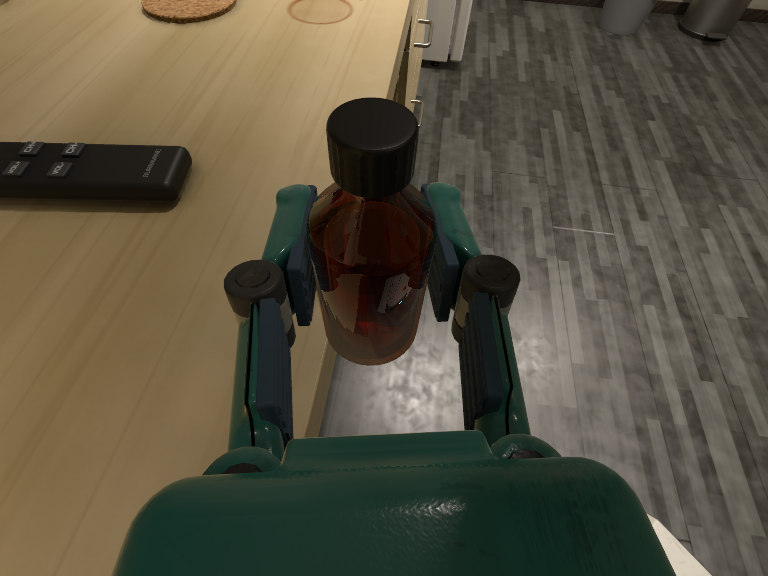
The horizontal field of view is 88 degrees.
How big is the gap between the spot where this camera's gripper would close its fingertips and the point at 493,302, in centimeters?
5.3

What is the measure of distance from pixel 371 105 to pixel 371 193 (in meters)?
0.02

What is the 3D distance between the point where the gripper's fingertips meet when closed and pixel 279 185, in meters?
0.17

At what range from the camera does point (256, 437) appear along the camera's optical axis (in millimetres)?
79

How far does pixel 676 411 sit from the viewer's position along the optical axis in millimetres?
967

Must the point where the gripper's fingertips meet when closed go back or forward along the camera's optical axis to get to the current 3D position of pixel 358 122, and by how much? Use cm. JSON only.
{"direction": "back", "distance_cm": 4.9}

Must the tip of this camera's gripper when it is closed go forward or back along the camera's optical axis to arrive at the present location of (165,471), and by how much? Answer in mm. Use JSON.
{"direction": "forward", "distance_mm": 44}

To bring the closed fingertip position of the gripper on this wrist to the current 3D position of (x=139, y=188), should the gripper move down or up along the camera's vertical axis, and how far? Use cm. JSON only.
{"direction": "up", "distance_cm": 4.8}

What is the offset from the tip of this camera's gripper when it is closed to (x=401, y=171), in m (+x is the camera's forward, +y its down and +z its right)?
(-0.046, -0.009, 0.008)

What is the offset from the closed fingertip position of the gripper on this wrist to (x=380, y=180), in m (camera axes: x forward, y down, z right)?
(-0.047, -0.006, 0.004)

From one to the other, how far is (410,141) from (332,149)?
1.7cm

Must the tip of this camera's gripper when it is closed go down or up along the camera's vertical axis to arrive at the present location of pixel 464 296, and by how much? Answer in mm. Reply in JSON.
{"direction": "down", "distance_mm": 20}

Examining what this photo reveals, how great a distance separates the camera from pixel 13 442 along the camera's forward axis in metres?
0.18

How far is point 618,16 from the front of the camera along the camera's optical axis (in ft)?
6.58

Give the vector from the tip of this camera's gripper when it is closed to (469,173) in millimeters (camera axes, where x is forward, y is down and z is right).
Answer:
(1293, -395, 313)

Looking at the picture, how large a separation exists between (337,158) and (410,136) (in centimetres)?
1.7

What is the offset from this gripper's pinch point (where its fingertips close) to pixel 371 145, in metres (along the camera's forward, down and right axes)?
(-0.053, -0.012, 0.002)

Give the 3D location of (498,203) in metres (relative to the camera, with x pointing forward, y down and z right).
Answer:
(1.348, -0.287, 0.389)

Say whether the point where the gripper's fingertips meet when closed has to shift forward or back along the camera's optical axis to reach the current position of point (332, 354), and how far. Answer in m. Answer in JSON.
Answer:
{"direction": "forward", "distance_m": 0.104}

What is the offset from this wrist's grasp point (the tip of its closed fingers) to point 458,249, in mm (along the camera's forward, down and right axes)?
(-23, 6, 26)
